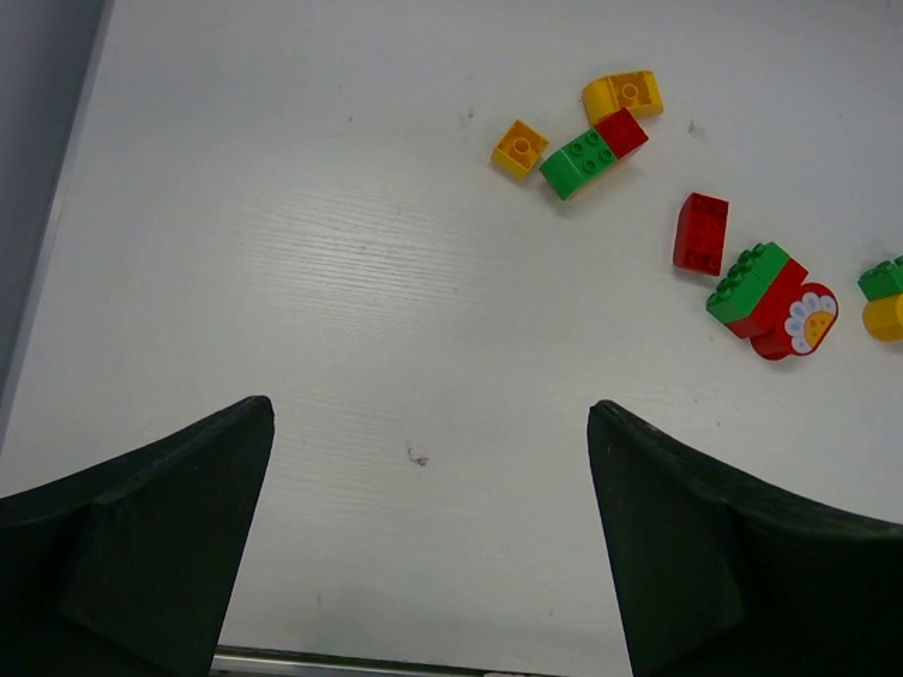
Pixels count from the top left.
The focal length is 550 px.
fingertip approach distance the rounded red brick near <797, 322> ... 19.6 cm.
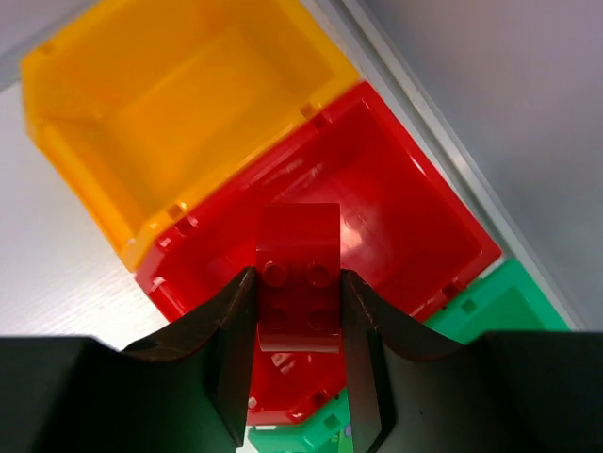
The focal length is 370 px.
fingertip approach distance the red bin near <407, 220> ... 8.7 cm.
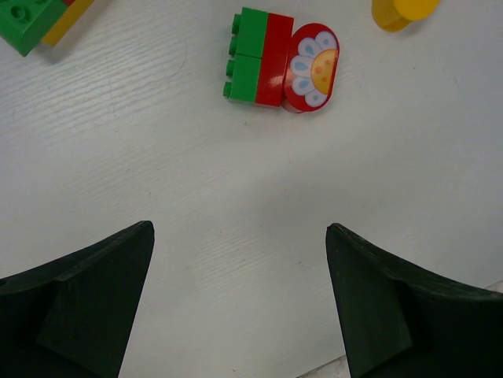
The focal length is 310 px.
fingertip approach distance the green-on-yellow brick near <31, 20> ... 12.5 cm.
